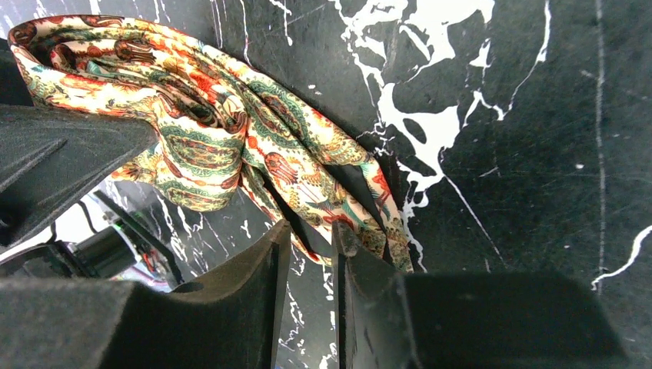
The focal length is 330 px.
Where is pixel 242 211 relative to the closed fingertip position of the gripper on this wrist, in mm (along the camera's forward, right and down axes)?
(63, -46, -2)

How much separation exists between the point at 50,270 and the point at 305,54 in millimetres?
419

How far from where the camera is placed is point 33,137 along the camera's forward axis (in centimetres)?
13.1

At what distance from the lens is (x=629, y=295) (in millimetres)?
90

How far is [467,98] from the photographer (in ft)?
0.299

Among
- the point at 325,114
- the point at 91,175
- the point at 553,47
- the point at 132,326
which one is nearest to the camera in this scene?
the point at 132,326

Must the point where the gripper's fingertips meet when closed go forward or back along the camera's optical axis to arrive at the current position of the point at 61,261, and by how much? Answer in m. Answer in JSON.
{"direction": "forward", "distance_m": 0.233}

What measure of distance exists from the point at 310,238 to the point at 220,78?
0.285 feet

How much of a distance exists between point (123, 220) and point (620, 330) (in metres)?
0.497

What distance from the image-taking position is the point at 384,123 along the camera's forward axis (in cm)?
11.3

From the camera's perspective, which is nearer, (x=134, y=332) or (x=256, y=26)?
(x=134, y=332)

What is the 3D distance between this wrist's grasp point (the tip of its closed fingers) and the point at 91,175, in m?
0.104

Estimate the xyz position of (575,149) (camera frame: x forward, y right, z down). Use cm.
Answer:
(8.1, 6.1, -0.9)

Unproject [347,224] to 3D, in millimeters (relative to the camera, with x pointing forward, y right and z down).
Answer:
(138, 9, 15)

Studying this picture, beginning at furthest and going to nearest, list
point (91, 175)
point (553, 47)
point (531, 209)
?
1. point (91, 175)
2. point (531, 209)
3. point (553, 47)

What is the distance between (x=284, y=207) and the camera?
16.9cm

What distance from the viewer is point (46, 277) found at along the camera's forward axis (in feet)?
1.201

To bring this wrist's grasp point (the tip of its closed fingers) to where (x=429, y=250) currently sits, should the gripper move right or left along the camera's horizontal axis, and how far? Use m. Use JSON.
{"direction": "right", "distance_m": 0.047}

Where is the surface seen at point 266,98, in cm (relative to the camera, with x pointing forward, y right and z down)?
(13.7, -2.5, -3.7)

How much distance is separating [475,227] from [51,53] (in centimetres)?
17.5

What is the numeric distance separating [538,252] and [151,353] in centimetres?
10.4

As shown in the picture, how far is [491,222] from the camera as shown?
0.345 feet

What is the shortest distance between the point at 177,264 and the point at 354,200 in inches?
13.30

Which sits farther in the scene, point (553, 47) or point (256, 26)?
point (256, 26)

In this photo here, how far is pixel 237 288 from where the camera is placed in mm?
74

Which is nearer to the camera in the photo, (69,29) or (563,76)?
(563,76)

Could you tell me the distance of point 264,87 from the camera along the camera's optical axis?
0.135 m
